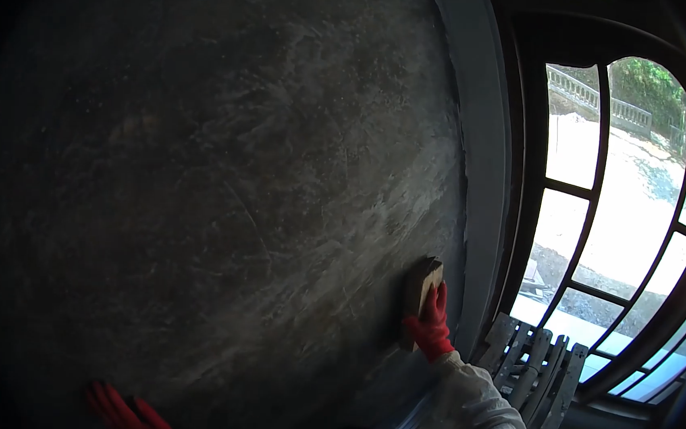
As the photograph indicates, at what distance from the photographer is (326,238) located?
0.323m

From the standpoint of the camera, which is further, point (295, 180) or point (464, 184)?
point (464, 184)

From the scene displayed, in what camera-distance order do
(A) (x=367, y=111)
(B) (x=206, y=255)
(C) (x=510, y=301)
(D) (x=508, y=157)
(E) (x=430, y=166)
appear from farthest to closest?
(C) (x=510, y=301) → (D) (x=508, y=157) → (E) (x=430, y=166) → (A) (x=367, y=111) → (B) (x=206, y=255)

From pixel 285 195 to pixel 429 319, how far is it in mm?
403

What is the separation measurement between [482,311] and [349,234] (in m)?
0.862

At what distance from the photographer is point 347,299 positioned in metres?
0.383

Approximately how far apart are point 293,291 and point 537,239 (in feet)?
10.702

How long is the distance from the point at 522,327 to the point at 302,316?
2.408ft

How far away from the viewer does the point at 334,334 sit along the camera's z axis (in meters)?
0.390

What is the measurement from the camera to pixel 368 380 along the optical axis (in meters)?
0.535

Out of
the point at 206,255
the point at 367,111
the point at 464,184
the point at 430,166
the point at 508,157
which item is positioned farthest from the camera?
the point at 464,184

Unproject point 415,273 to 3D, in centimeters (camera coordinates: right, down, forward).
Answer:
(16.0, 13.0, 52.0)

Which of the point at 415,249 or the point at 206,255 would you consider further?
the point at 415,249

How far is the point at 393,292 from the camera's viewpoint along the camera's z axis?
476 mm

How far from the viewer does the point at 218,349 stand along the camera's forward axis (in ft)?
0.816

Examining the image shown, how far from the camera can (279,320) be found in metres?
0.304

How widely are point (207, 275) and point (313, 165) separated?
0.170 m

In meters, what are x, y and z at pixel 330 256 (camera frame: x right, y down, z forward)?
(-0.017, 0.058, 0.337)

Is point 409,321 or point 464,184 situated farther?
point 464,184

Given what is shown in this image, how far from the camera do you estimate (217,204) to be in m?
0.219

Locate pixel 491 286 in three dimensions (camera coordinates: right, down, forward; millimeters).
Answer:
(545, 265, 764)

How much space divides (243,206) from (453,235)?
0.544 m

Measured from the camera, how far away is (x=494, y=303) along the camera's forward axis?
2.656 feet
